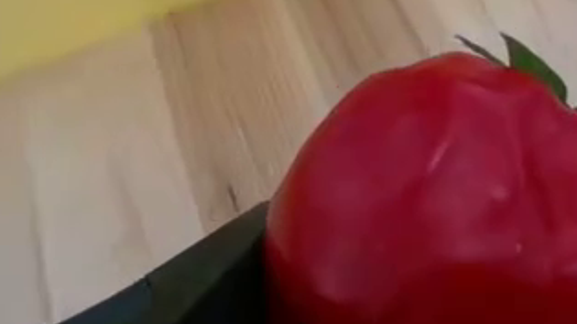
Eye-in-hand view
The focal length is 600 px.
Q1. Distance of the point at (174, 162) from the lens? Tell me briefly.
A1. The point at (174, 162) lies at roughly 181 millimetres from the camera.

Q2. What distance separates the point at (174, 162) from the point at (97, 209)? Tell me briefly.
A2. The real-world distance between the point at (174, 162) and the point at (97, 209) is approximately 25 millimetres.

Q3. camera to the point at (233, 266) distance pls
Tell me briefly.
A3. The range from the camera to the point at (233, 266) is 83 millimetres.

